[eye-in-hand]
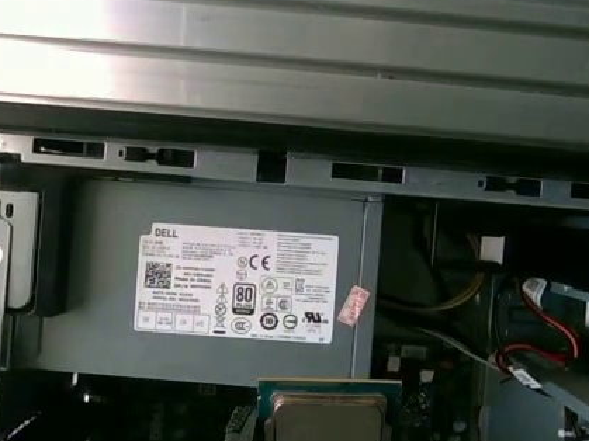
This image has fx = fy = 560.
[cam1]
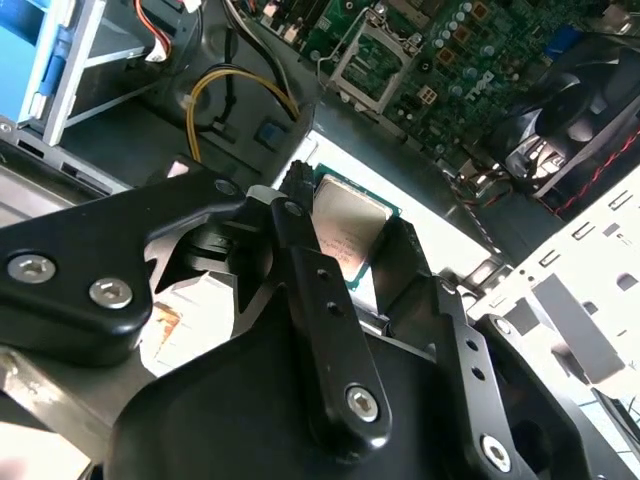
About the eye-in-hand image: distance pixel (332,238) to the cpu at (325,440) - 0.087 m
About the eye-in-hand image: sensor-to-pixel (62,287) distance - 0.214 m
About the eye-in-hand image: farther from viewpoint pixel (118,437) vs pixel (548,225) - pixel (118,437)
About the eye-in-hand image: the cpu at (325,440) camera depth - 0.150 m
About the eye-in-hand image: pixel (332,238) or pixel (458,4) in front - pixel (332,238)
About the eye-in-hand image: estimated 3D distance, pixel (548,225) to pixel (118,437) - 0.294 m
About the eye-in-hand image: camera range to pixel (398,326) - 0.365 m
